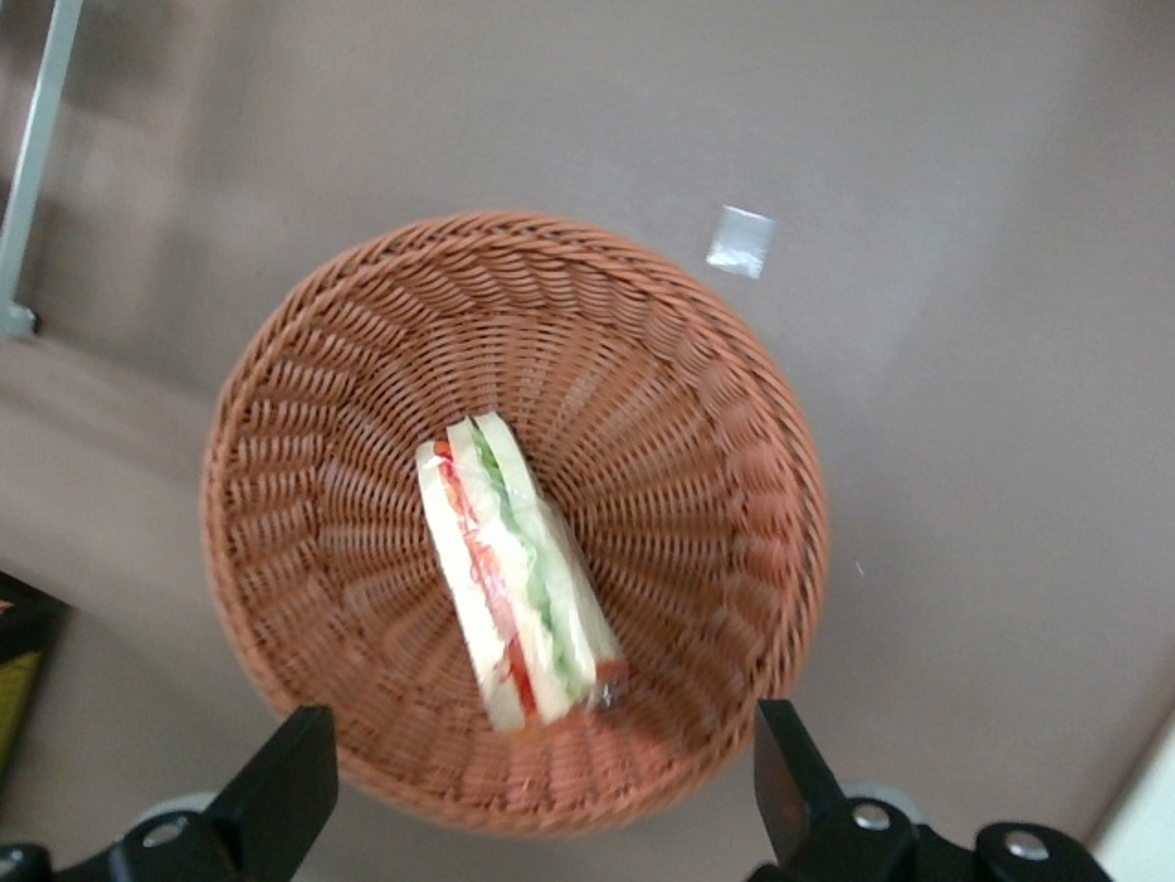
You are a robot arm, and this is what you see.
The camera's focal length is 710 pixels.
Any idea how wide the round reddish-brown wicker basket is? 294 millimeters.
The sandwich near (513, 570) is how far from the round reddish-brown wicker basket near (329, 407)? 146 millimeters.
